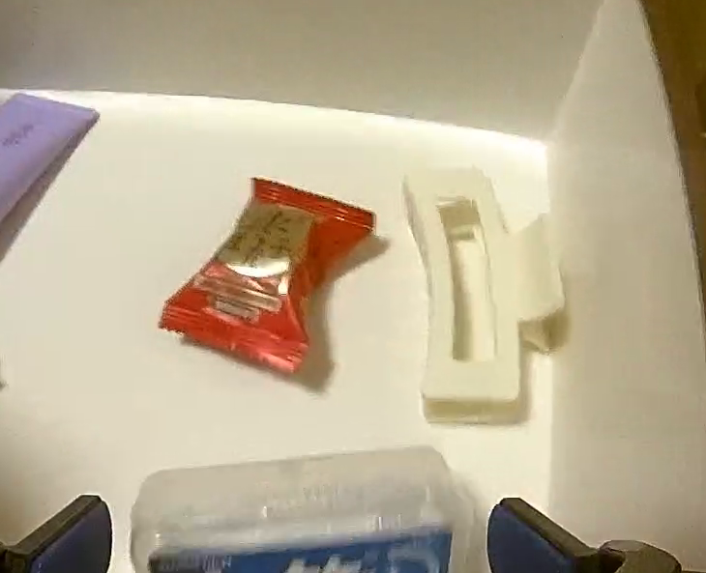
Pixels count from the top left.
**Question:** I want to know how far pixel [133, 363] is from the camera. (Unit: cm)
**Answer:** 24.5

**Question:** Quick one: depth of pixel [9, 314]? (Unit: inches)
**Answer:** 9.8

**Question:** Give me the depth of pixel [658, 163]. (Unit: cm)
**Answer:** 18.1

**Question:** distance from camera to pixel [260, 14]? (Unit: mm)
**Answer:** 259

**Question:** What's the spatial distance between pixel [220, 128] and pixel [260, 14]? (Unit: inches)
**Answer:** 2.2

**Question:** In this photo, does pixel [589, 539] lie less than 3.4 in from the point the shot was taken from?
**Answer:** No.

